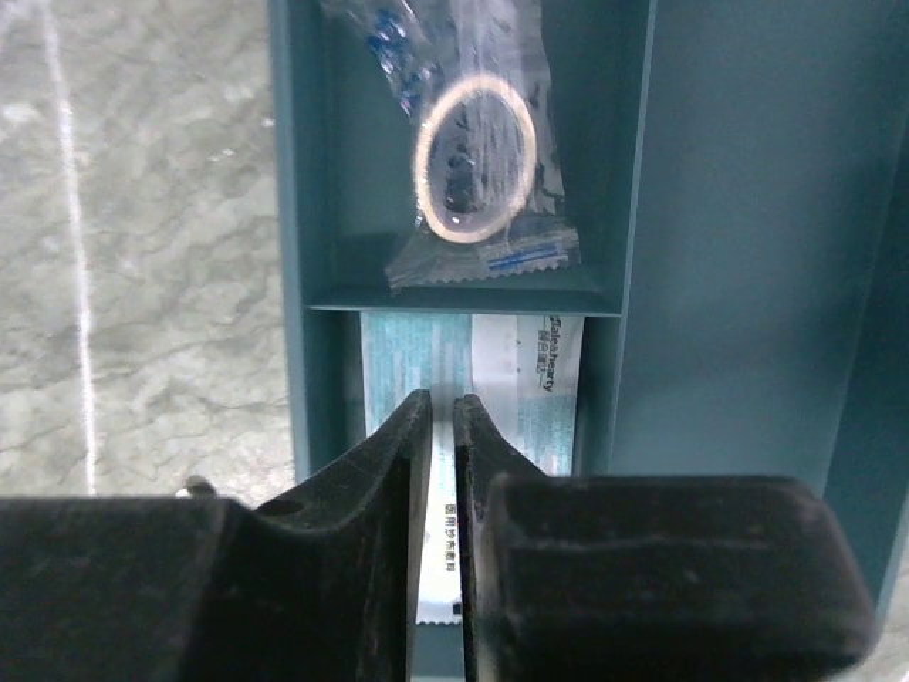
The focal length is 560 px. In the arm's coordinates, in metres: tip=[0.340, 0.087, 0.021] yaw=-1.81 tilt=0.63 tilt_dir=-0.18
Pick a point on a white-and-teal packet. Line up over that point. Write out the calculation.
White-and-teal packet: at (529, 382)
Where the gripper would land: (454, 395)
Gap right in the image ≈ 0.020 m
Gap up in the image ≈ 0.004 m
Image right, in the arm's axes = (cos(yaw), sin(yaw)) = (cos(-1.81), sin(-1.81)) = (-0.237, -0.972)
Image up, in the arm's axes = (-sin(yaw), cos(yaw)) = (0.972, -0.237)
Move = gap right × image right + gap up × image up = 0.020 × (-0.237, -0.972) + 0.004 × (0.972, -0.237) = (-0.001, -0.020) m
Target = tip + move = (0.340, 0.087) + (-0.001, -0.020) = (0.339, 0.067) m
Length of the move = √((-0.001)² + (-0.020)²) = 0.02002 m
Already lined up (within 0.02 m)? 0.02002 ≥ 0.02, so no
